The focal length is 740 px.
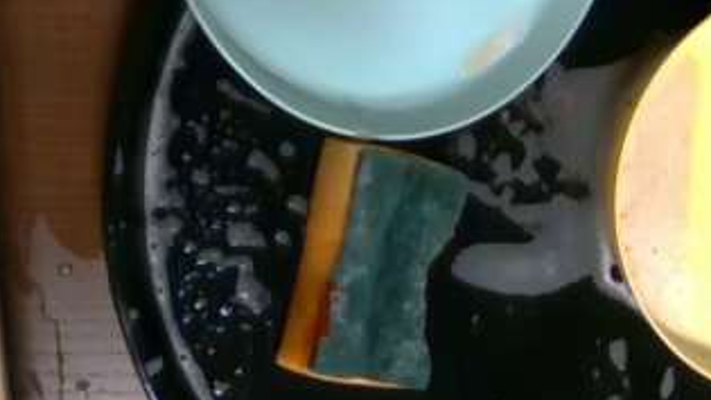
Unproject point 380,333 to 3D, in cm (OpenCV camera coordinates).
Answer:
(0.9, 5.1, 28.1)

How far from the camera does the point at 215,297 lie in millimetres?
285

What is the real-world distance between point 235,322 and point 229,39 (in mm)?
110

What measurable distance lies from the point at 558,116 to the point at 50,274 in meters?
0.22

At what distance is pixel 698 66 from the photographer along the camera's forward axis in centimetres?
34.9

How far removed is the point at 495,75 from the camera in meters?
0.31

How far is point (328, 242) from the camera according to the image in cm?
27.8

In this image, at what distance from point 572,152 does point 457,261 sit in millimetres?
71

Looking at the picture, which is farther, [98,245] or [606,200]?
[606,200]

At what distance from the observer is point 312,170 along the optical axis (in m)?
0.29

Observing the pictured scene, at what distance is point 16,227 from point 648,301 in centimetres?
27.9

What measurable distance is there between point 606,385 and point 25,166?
273mm

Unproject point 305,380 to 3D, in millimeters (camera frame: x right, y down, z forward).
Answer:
(-21, 75, 300)

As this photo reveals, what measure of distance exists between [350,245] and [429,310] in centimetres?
6.3

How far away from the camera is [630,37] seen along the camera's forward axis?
0.34m

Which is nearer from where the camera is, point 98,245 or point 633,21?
point 98,245

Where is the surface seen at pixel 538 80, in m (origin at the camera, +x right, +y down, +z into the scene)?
(0.077, -0.051, 0.326)

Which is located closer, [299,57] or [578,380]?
[299,57]

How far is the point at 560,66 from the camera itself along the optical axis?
0.33 m

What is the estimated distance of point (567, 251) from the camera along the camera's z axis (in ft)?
1.11

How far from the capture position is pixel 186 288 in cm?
28.1
